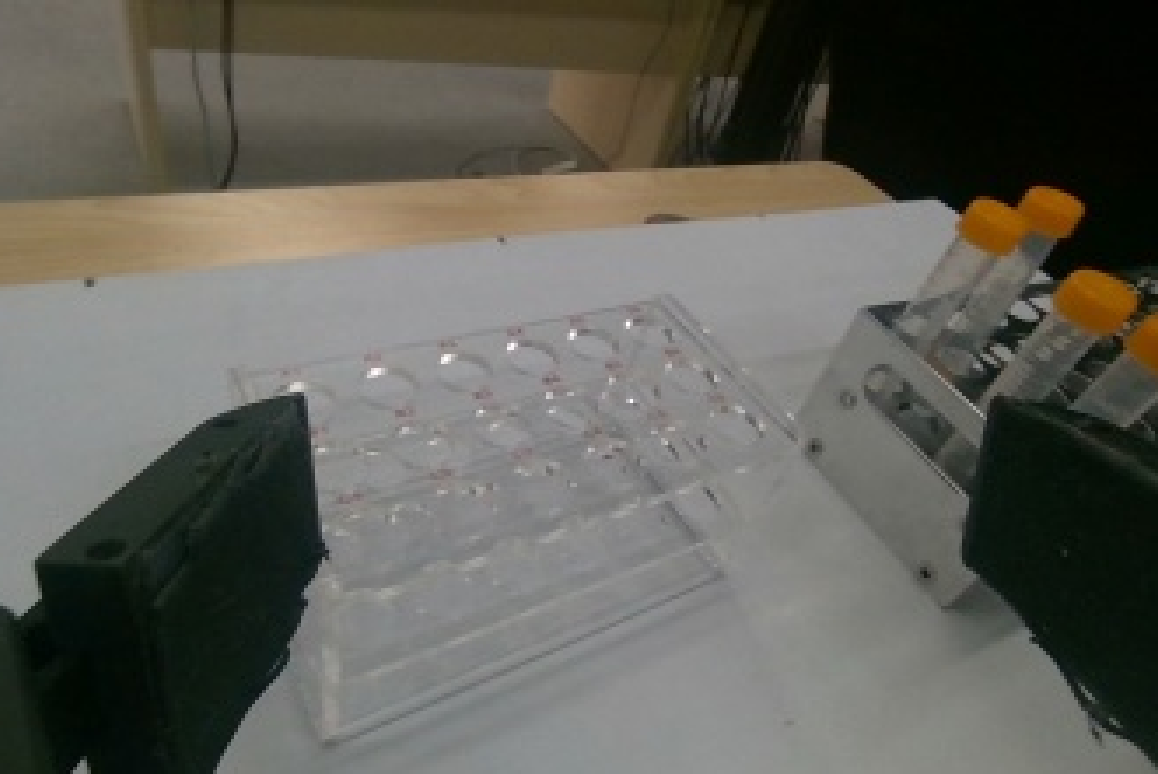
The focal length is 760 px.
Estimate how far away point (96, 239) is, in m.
0.38
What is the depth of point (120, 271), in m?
0.36
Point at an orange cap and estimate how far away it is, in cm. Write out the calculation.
Position in the image: (1096, 302)
Opposite edges: (1082, 327), (1108, 273)
Apparent size = √((1108 − 1082)² + (327 − 273)²) = 60 px
Actual size ≈ 1.8 cm
Distance = focal length × actual size / apparent size = 760 × 1.8 / 60 = 22.8 cm
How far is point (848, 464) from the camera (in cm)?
32.6
